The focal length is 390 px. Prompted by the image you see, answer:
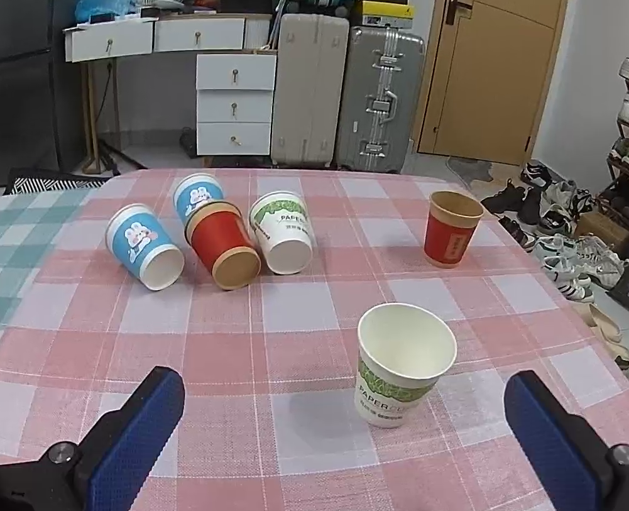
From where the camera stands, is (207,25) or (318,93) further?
(318,93)

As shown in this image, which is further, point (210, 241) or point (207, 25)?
point (207, 25)

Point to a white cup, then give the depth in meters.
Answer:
[284,232], 0.434 meters

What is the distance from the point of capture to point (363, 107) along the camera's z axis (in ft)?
5.531

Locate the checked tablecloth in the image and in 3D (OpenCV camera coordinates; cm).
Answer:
(291, 493), at (-1.9, 17.1, 24.1)

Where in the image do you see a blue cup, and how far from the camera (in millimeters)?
(144, 246), 386 millimeters

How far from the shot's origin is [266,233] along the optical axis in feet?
1.454

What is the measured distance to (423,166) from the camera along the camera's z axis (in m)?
2.233

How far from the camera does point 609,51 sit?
165.7 cm

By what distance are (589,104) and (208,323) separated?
8.771 feet

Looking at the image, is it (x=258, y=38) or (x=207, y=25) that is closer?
(x=207, y=25)

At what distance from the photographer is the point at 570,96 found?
2.102 m

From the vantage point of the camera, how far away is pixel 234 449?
267 millimetres

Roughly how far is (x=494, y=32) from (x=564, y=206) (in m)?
1.205

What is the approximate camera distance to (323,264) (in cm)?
48.2

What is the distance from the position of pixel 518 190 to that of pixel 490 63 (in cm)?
98.7

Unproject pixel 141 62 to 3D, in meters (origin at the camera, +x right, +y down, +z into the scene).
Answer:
(-0.988, -1.076, 1.828)

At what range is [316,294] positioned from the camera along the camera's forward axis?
434 mm

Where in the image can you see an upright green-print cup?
(400,361)

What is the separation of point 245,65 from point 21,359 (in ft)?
5.070

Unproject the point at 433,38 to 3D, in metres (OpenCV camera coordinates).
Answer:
(0.694, -1.323, 2.000)

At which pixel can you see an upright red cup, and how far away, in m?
[451, 228], 0.459 m
